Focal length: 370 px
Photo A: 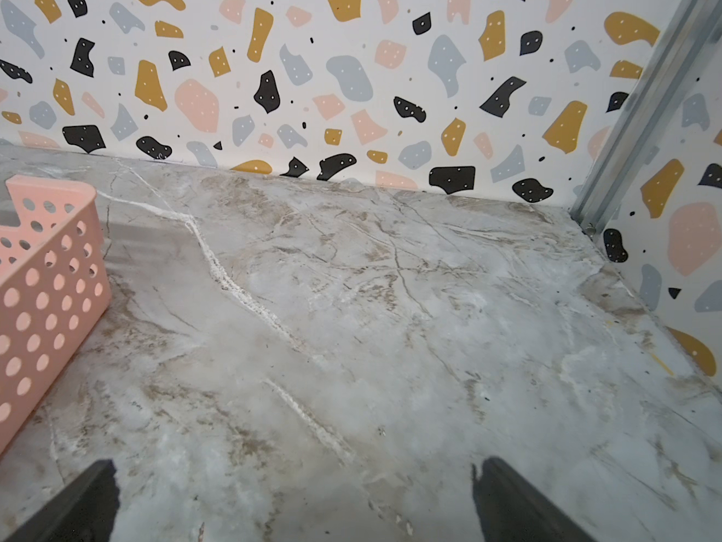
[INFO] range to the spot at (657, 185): 44.5 centimetres
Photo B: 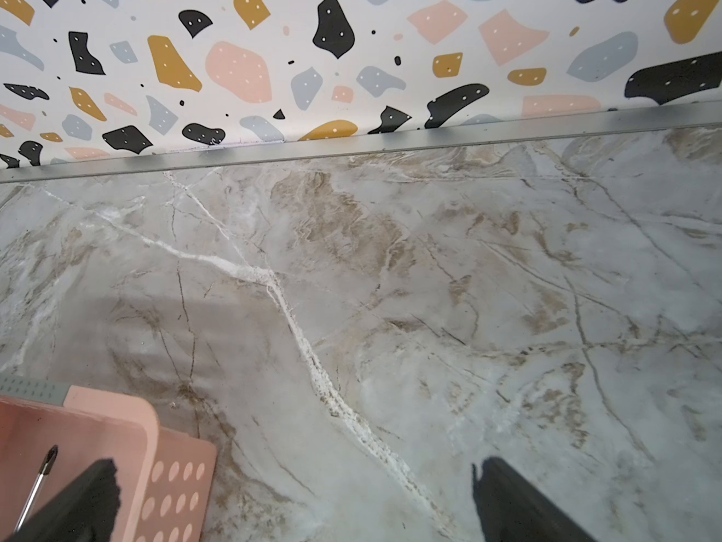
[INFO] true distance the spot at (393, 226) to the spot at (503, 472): 21.3 centimetres
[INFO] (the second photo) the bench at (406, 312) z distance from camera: 26.0 centimetres
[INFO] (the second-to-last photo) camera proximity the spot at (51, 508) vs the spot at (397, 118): the spot at (51, 508)
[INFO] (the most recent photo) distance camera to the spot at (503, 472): 9.1 centimetres
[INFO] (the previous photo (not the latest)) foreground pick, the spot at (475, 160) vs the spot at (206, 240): the spot at (206, 240)
